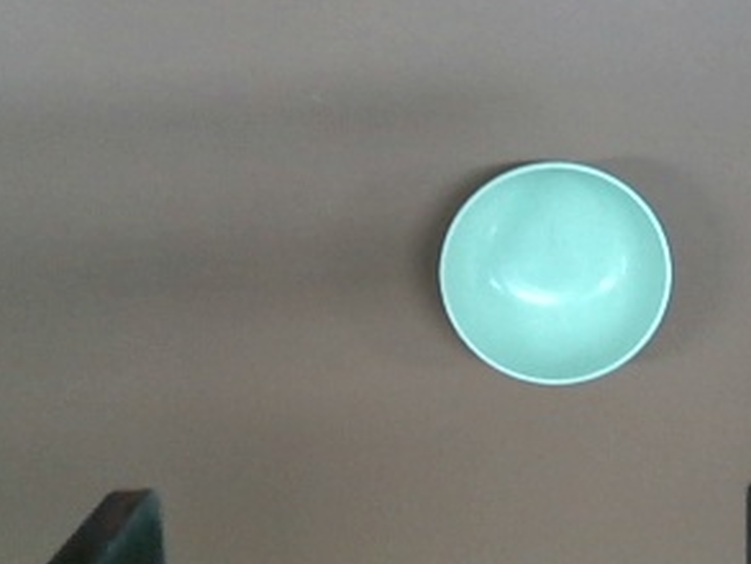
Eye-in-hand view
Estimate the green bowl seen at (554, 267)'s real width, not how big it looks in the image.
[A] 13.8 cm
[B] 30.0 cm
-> [A] 13.8 cm
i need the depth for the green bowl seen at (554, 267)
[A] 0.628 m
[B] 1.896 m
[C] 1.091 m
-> [A] 0.628 m
